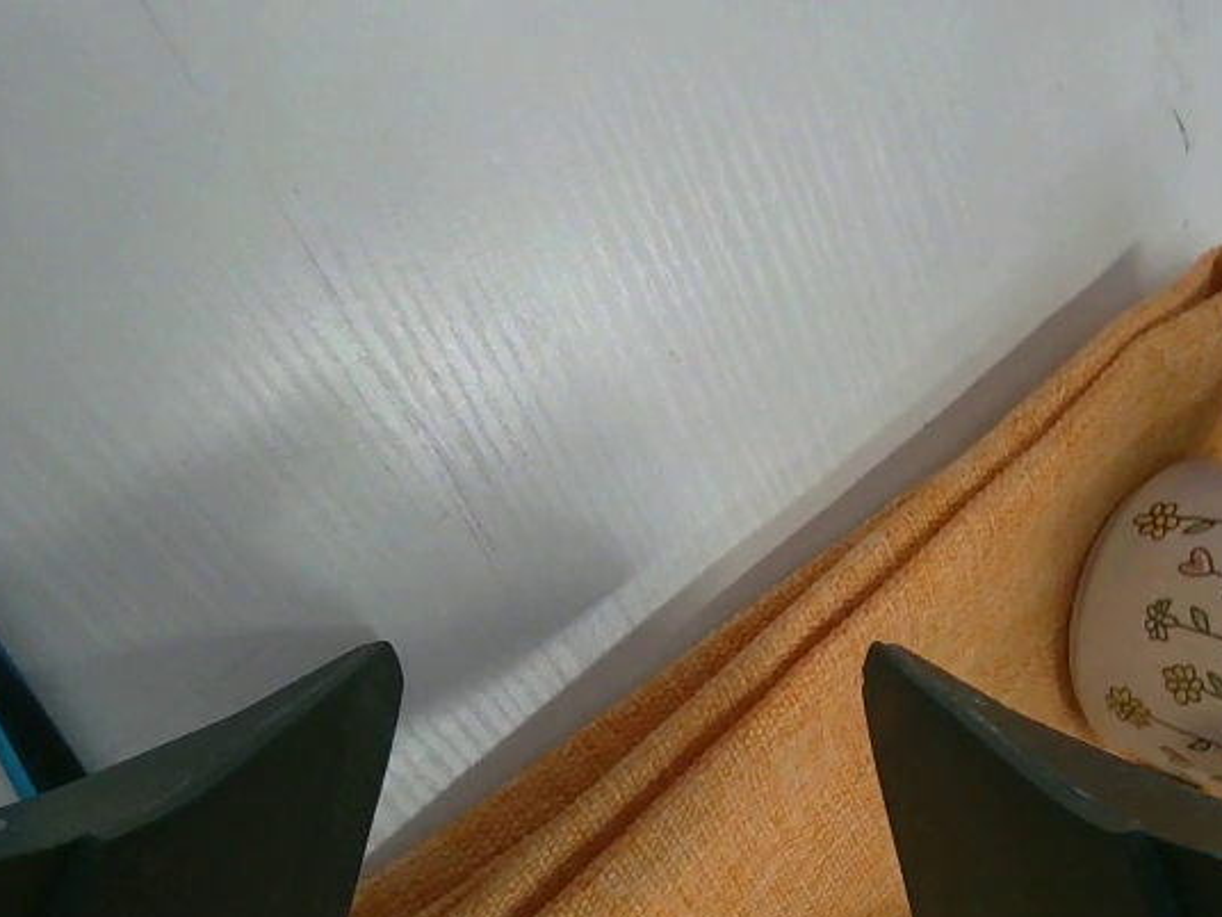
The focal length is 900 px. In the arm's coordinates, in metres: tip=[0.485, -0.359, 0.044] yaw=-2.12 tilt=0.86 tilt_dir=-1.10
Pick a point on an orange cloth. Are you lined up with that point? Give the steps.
Orange cloth: at (666, 911)
Spot straight below the gripper: (567, 636)
Error right in the image ~ 0.014 m
Error up in the image ~ -0.054 m
Image right, in the arm's axes = (cos(yaw), sin(yaw)) = (cos(-2.12), sin(-2.12)) = (-0.522, -0.853)
Image up, in the arm's axes = (-sin(yaw), cos(yaw)) = (0.853, -0.522)
Move = error right * image right + error up * image up = 0.014 * (-0.522, -0.853) + (-0.054) * (0.853, -0.522) = (-0.053, 0.016) m
New position = tip + move = (0.485, -0.359) + (-0.053, 0.016) = (0.432, -0.343) m
Distance to move = sqrt((-0.053)**2 + 0.016**2) = 0.055 m
Lined up (within 0.02 m)? 0.055 >= 0.02, so no
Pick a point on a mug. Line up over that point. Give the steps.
Mug: at (1214, 621)
Spot straight below the gripper: (567, 636)
Error right in the image ~ 0.144 m
Error up in the image ~ -0.007 m
Image right, in the arm's axes = (cos(yaw), sin(yaw)) = (cos(-2.12), sin(-2.12)) = (-0.522, -0.853)
Image up, in the arm's axes = (-sin(yaw), cos(yaw)) = (0.853, -0.522)
Move = error right * image right + error up * image up = 0.144 * (-0.522, -0.853) + (-0.007) * (0.853, -0.522) = (-0.081, -0.119) m
New position = tip + move = (0.485, -0.359) + (-0.081, -0.119) = (0.404, -0.478) m
Distance to move = sqrt((-0.081)**2 + (-0.119)**2) = 0.144 m
Lined up before moving (within 0.02 m)? 0.144 >= 0.02, so no
